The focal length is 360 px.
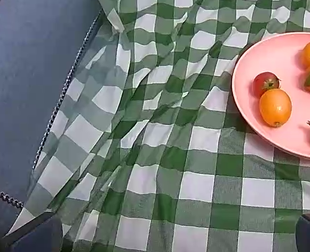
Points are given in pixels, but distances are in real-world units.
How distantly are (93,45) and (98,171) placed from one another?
0.616 ft

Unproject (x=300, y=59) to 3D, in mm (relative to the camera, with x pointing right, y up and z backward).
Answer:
(187, 86, -428)

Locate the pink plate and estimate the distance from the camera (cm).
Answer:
(249, 68), 42.1 cm

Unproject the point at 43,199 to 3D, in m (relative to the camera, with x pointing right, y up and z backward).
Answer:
(-0.106, -0.069, -0.323)

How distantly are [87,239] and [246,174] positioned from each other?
0.171 meters

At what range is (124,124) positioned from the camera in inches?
15.68

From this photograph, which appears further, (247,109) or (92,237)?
(247,109)

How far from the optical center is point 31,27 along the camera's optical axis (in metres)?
0.358

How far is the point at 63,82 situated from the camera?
1.364ft

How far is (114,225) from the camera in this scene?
13.19 inches

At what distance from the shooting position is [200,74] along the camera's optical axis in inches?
17.38

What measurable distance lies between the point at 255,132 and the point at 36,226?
11.96 inches

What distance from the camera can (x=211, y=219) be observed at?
331mm

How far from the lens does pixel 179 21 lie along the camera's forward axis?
506 mm

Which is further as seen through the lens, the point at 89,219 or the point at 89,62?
the point at 89,62

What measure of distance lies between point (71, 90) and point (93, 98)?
3.4 centimetres

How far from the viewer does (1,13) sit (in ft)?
1.117

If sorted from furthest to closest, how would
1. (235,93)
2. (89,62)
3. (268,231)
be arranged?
(89,62)
(235,93)
(268,231)
